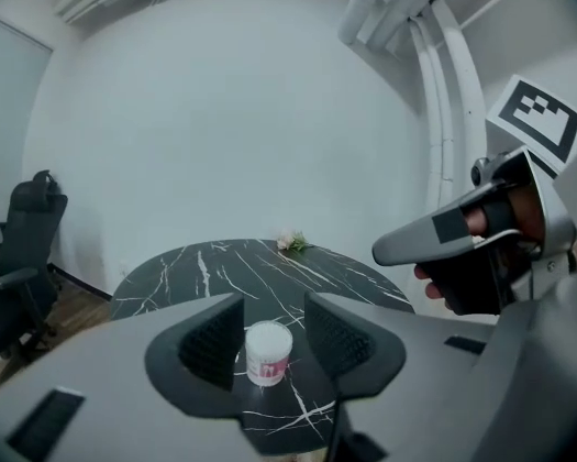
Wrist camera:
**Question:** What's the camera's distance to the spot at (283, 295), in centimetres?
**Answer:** Depth: 42.2 cm.

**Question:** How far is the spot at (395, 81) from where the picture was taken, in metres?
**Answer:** Depth: 0.790 m.

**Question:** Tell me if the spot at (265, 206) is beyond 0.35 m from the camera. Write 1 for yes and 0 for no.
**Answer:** 1

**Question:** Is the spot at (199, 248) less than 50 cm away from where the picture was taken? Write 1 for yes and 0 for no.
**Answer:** 0

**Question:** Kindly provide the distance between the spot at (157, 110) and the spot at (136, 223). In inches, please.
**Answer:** It's about 28.6 in.

